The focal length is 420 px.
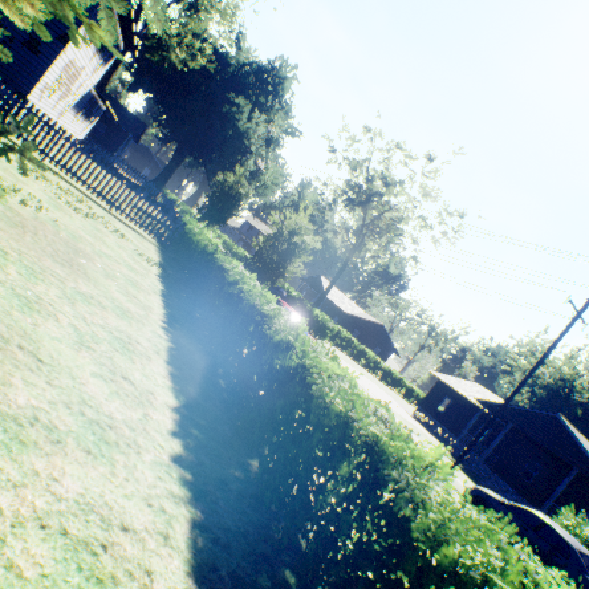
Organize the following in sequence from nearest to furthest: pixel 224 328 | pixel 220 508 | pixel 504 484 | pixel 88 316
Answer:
pixel 220 508 → pixel 88 316 → pixel 224 328 → pixel 504 484

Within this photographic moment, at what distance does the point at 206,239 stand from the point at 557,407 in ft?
196

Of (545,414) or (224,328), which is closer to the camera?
(224,328)

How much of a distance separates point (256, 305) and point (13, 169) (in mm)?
8753

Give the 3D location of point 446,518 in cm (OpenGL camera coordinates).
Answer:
(118, -174, -337)

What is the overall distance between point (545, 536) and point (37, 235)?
16.4 m

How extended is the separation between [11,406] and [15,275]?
302cm

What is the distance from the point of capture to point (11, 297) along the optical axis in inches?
205

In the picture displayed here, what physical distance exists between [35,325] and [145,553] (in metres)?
3.14

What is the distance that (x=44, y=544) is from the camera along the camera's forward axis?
2.69 meters

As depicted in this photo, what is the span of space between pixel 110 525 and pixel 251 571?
4.86 feet

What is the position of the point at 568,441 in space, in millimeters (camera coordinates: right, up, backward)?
(17020, -9135, -27264)

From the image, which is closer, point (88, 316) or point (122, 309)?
point (88, 316)

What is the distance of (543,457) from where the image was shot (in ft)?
107

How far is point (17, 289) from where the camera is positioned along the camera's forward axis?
18.1 feet

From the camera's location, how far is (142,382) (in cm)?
576

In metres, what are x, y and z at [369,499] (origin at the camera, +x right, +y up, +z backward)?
(0.66, -1.82, -3.81)

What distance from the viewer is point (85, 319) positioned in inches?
246

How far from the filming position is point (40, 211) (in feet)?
32.0

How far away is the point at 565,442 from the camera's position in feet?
89.7

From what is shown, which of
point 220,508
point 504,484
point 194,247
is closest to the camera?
point 220,508

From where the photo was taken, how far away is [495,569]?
2.96m

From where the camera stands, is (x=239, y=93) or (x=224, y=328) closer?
(x=224, y=328)
